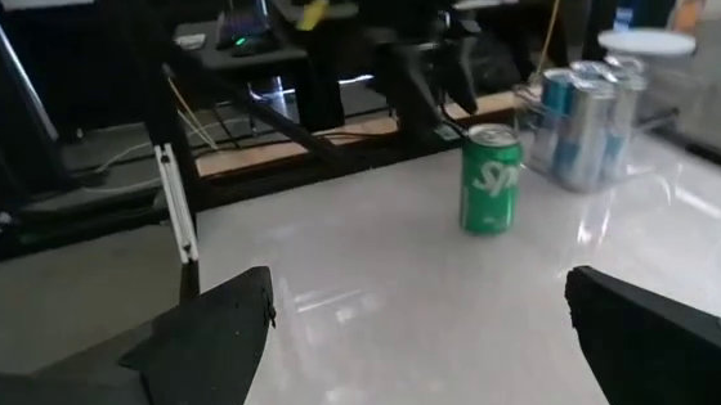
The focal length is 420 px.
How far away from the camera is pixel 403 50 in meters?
0.358

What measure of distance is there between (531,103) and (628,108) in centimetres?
12.5

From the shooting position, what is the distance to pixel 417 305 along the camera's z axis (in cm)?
42.2

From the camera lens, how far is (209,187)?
613 millimetres

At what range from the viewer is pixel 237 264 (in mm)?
503

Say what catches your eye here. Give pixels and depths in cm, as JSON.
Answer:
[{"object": "green can", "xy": [488, 176], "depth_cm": 44.6}]

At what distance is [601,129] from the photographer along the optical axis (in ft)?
1.706

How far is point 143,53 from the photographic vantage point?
0.494 metres

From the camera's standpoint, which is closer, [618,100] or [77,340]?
[77,340]

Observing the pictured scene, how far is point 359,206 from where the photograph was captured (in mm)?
582

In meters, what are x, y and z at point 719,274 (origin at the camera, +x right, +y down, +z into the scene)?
(0.376, 0.076, 0.412)

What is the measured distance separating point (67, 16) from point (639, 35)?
334.3 cm

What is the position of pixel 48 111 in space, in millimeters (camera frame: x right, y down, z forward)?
(-2155, -630, 3005)

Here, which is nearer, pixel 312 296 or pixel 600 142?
pixel 312 296

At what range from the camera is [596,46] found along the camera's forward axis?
2.254 metres

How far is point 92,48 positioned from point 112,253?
2949 millimetres

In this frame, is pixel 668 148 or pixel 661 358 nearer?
pixel 661 358

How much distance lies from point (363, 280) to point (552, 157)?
1.085 ft
